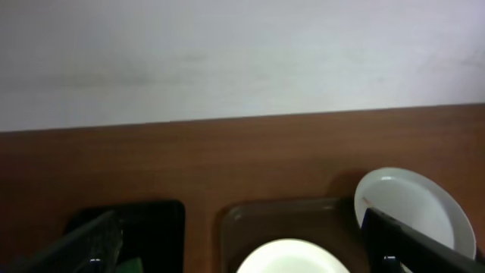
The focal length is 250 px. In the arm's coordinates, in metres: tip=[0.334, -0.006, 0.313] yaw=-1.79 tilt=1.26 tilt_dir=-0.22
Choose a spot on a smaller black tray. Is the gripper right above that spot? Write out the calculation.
Smaller black tray: at (155, 220)
Going straight down, the gripper lands: below the picture
Error right in the picture ≈ -0.152 m
Error up in the picture ≈ 0.165 m
Picture right, in the arm's axes = (cos(yaw), sin(yaw)) = (cos(-1.79), sin(-1.79)) = (-0.217, -0.976)
Picture up, in the arm's axes = (-sin(yaw), cos(yaw)) = (0.976, -0.217)
Move = error right * picture right + error up * picture up = -0.152 * (-0.217, -0.976) + 0.165 * (0.976, -0.217) = (0.194, 0.113) m
Target = tip + move = (0.334, -0.006) + (0.194, 0.113) = (0.528, 0.107) m
Length of the move = sqrt(0.194^2 + 0.113^2) = 0.225 m
Lined up (within 0.02 m)? 0.225 >= 0.02, so no
